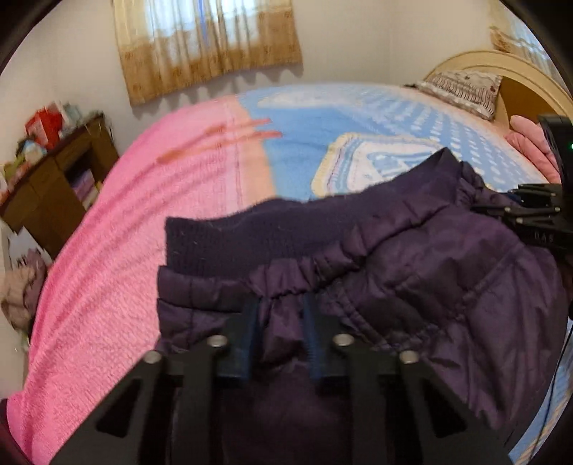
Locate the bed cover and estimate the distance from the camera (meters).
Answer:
[118, 229], 0.247 meters

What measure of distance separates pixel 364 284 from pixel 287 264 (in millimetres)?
49

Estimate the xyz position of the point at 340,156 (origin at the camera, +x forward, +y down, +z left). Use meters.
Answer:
(0.331, -0.144, -0.099)

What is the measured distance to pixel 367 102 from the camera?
1.940 ft

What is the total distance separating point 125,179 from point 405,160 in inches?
20.74

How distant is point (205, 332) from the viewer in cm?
12.3

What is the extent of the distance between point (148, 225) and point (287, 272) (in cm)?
20.8

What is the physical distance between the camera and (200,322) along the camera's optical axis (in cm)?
12.6

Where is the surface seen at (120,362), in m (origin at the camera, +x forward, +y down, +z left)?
(0.132, 0.102, 0.137)

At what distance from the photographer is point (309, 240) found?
0.145 m

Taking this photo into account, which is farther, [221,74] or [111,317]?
[221,74]

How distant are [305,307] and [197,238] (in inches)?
3.35

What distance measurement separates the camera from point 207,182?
0.988 feet

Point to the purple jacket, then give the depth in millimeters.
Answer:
[412, 258], 109 millimeters

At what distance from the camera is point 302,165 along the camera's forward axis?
319 mm

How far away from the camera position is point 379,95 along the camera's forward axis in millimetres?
679

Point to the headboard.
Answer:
[501, 68]

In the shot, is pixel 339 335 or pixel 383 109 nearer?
pixel 339 335

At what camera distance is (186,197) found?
28.0 cm

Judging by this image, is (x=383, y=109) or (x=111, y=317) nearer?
(x=111, y=317)
